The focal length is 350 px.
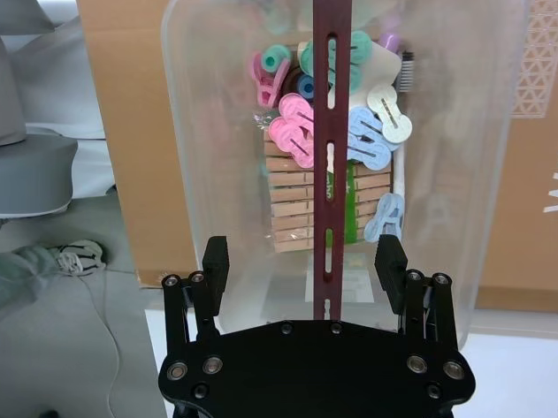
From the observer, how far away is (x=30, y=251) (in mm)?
1004

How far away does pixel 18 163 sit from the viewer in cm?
37.4

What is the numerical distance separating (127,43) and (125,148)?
4.42 inches

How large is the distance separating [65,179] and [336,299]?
38.1 cm

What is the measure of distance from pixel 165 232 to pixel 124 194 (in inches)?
2.67

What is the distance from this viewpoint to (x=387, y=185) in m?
0.355

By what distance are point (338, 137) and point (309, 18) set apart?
0.608 ft

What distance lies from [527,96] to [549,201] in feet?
0.360

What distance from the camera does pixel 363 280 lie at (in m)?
0.332

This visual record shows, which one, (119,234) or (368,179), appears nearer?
(368,179)

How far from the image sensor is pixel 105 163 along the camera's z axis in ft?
1.857

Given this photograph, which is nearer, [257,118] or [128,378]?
[257,118]

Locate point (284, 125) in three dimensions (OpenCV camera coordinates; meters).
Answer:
(0.005, -0.073, 0.305)

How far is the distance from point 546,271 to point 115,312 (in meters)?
1.222

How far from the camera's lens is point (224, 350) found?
4.58 inches

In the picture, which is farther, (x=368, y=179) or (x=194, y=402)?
(x=368, y=179)

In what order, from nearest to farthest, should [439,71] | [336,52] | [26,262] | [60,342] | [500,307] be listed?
[336,52] → [439,71] → [500,307] → [26,262] → [60,342]

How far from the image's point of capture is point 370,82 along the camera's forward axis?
299 millimetres

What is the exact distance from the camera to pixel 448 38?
0.302m

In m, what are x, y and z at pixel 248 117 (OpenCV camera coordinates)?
(-0.031, -0.093, 0.354)

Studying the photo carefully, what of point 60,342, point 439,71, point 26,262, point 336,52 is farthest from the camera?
point 60,342

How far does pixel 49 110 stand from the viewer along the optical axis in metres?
0.520

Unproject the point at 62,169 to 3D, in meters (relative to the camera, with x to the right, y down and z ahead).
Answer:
(-0.264, -0.049, 0.419)
